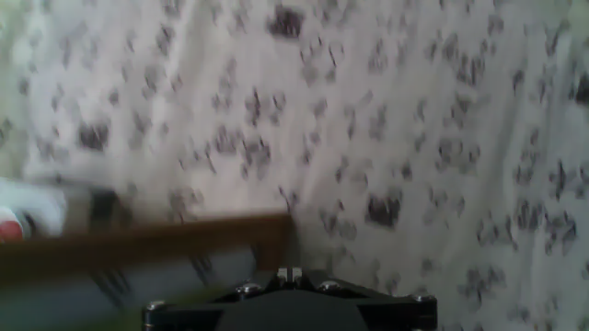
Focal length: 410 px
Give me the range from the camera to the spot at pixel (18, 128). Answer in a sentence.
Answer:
The spot at pixel (18, 128) lies at roughly 0.392 m from the camera.
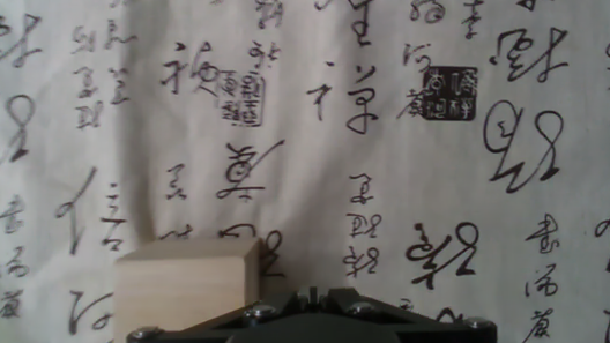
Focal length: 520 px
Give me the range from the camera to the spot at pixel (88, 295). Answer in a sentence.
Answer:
The spot at pixel (88, 295) lies at roughly 0.303 m from the camera.
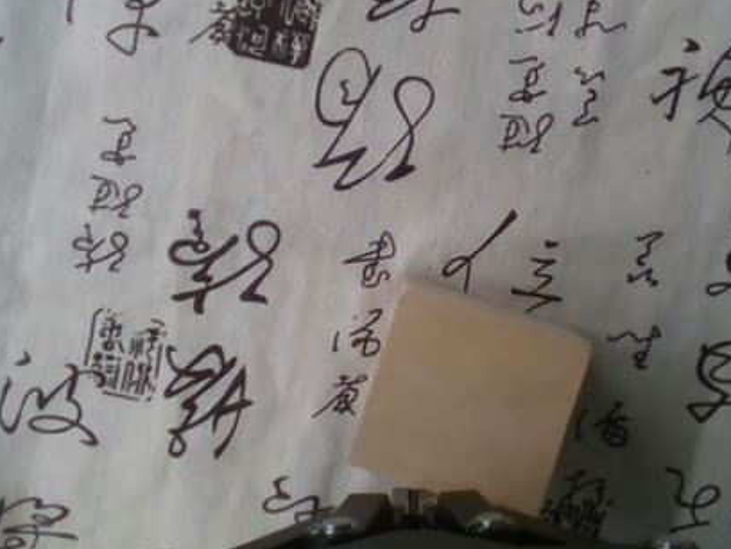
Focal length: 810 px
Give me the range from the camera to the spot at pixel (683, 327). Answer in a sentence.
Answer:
The spot at pixel (683, 327) lies at roughly 0.296 m from the camera.
